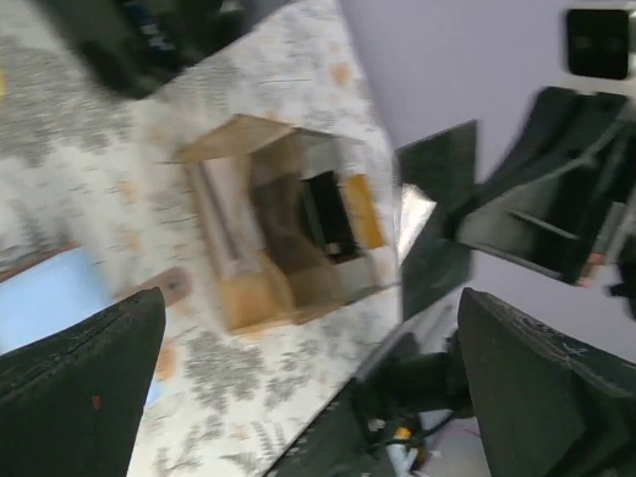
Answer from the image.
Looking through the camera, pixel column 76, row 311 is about 0.28 meters away.
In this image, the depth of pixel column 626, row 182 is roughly 0.27 meters.
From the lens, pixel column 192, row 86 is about 0.46 meters away.
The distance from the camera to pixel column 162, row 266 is 0.37 meters.
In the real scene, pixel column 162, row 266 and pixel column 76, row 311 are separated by 0.09 meters, point to point.
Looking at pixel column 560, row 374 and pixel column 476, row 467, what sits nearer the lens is pixel column 560, row 374.
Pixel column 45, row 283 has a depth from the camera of 0.27 meters.
